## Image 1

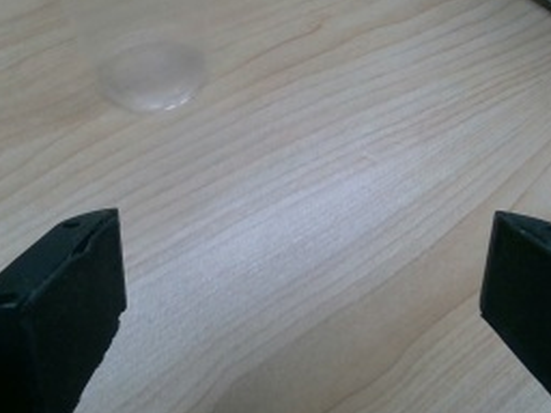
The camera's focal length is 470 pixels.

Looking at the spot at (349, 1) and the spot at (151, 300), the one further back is the spot at (349, 1).
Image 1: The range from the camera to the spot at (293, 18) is twenty-three centimetres.
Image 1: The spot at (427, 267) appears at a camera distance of sixteen centimetres.
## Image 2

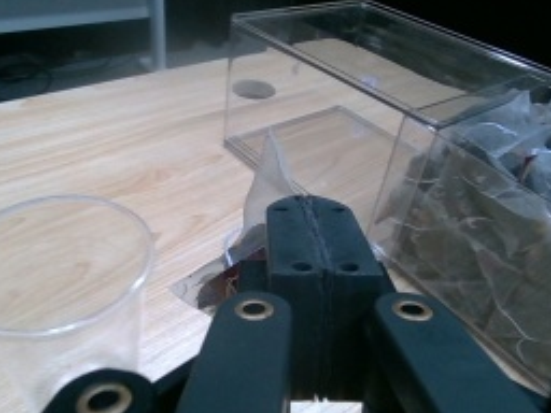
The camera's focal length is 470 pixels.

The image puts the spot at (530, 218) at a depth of twenty-three centimetres.
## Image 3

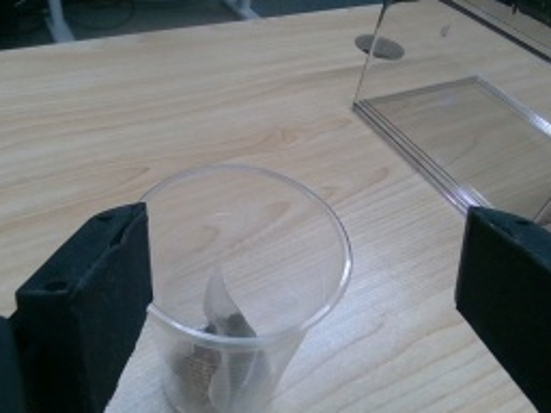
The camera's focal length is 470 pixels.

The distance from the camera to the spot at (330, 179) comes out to thirty-one centimetres.
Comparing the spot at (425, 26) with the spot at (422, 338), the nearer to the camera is the spot at (422, 338).
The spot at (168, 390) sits eighteen centimetres from the camera.
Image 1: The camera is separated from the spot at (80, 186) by seventeen centimetres.
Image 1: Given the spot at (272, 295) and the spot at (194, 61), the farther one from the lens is the spot at (194, 61).
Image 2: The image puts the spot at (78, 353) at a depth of fifteen centimetres.
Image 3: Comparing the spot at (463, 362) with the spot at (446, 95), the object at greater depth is the spot at (446, 95).
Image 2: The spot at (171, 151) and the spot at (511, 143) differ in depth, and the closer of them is the spot at (511, 143).
